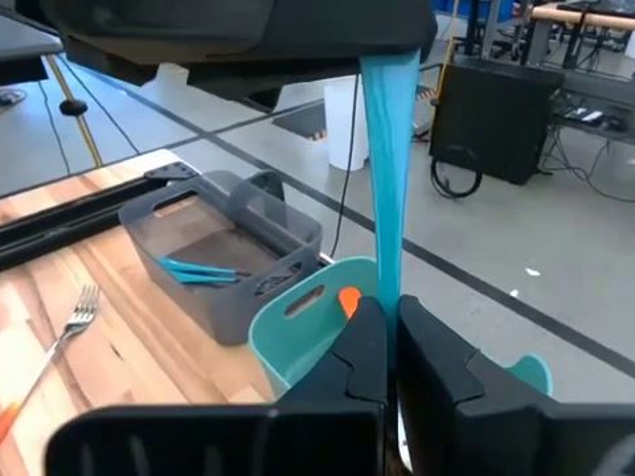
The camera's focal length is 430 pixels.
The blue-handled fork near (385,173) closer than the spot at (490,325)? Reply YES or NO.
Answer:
YES.
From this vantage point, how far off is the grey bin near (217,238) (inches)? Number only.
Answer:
22.1
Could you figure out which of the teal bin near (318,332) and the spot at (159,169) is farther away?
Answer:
spot at (159,169)
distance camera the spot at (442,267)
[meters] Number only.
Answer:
1.774
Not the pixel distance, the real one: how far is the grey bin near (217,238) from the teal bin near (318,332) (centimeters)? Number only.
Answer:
22.0
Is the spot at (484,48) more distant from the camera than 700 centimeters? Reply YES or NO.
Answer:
NO.
